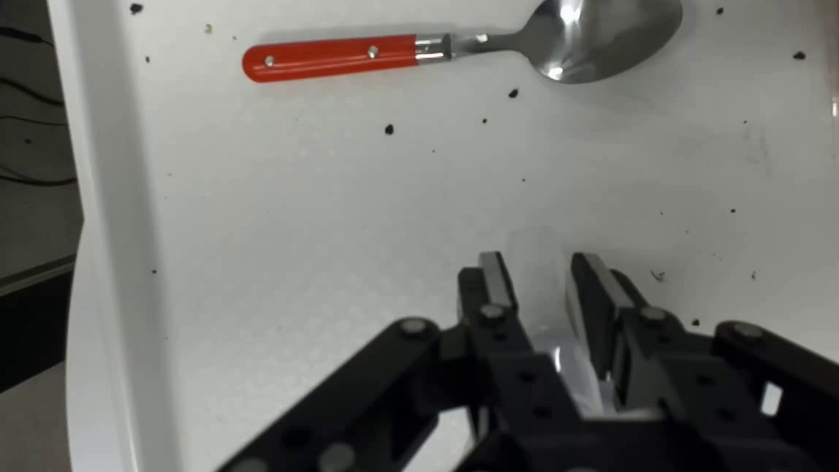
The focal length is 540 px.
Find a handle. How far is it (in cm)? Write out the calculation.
Position in the image: (278, 62)
Endpoints: (242, 65), (415, 50)
Size in the image = sqrt((415 - 242)**2 + (65 - 50)**2) = 174 px
Physical size ~ 8.3 cm
Depth = focal length * physical size / size in the image = 540 * 8.3 / 174 = 25.8 cm
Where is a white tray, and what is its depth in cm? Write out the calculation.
Position in the image: (290, 225)
Endpoints: (97, 234), (830, 127)
Size in the image = sqrt((830 - 97)**2 + (234 - 127)**2) = 741 px
Physical size ~ 35.1 cm
Depth = focal length * physical size / size in the image = 540 * 35.1 / 741 = 25.6 cm
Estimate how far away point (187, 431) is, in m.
0.32
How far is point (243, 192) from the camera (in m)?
0.28
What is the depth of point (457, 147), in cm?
25.6
